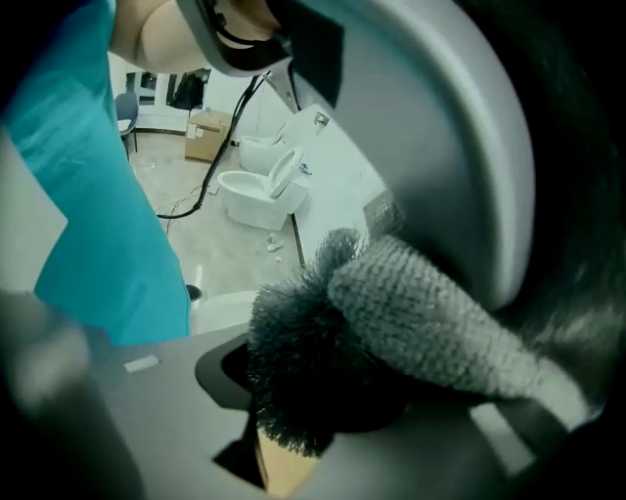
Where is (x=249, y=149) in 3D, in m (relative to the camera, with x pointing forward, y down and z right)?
(1.635, -1.238, -0.765)

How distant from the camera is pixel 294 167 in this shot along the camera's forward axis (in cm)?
102.4

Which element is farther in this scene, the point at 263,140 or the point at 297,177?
the point at 263,140

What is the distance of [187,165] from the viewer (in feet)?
4.53

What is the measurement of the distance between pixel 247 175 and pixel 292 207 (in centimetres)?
53.0

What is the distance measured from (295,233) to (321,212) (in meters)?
0.48

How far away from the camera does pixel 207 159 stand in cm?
153.5

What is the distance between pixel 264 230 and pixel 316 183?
704 millimetres

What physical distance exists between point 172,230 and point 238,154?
154.8 centimetres

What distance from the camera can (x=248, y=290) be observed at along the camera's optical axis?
1.08 meters

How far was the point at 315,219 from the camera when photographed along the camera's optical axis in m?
1.31

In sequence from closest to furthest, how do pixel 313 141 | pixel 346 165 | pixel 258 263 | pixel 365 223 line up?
1. pixel 365 223
2. pixel 346 165
3. pixel 258 263
4. pixel 313 141

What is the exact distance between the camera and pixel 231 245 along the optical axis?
3.923 ft

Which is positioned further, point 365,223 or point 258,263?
point 258,263

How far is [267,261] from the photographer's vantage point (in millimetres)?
1294

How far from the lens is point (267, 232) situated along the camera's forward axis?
1.46 meters

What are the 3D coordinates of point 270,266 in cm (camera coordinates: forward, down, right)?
(128.3, 18.6, -34.6)

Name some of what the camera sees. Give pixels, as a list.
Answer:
- grey knitted cloth (430, 313)
